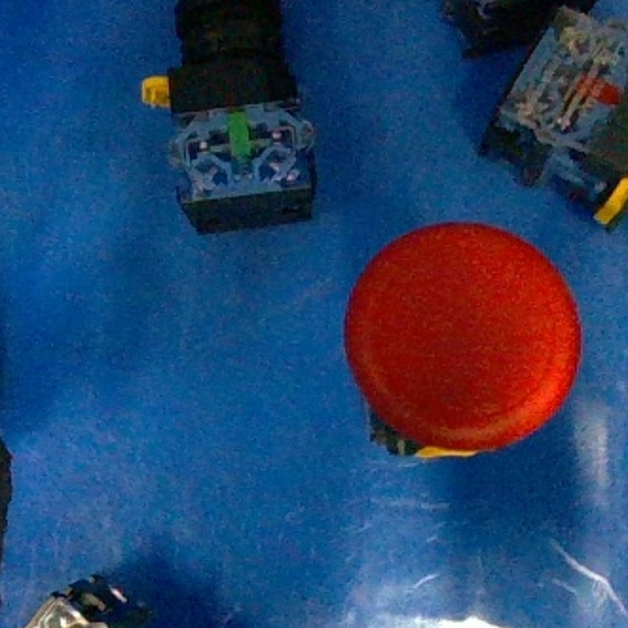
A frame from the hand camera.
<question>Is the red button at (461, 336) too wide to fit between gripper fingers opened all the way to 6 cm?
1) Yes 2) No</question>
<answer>2)</answer>
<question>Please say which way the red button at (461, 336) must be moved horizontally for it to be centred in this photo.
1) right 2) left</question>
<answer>2)</answer>
